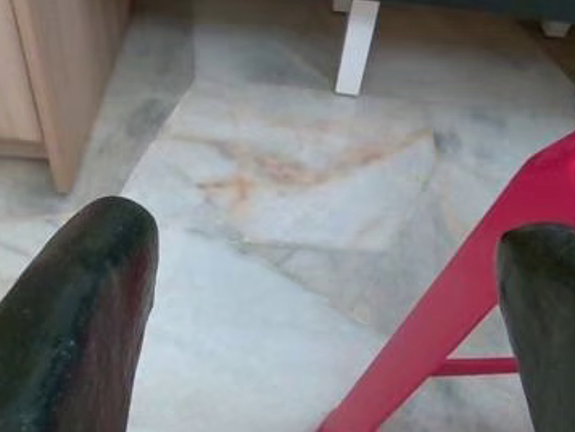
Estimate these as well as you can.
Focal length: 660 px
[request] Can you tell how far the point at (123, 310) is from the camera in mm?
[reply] 85 mm.
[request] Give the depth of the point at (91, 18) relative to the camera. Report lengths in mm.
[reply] 824 mm.
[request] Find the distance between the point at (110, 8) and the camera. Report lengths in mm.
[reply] 919 mm.
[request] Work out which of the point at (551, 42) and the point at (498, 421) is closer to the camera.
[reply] The point at (498, 421).
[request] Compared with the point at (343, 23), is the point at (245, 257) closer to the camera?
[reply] Yes.
